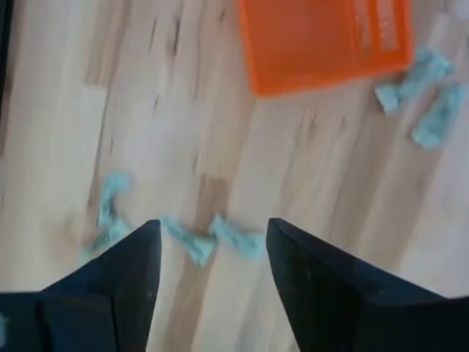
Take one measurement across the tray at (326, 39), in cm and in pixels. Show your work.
Physical size: about 11.5 cm
Opposite edges: (243, 47), (412, 47)
Size in the image = 412 - 243 = 169 px
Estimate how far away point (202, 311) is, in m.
0.320
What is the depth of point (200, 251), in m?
0.308
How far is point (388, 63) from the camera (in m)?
0.219
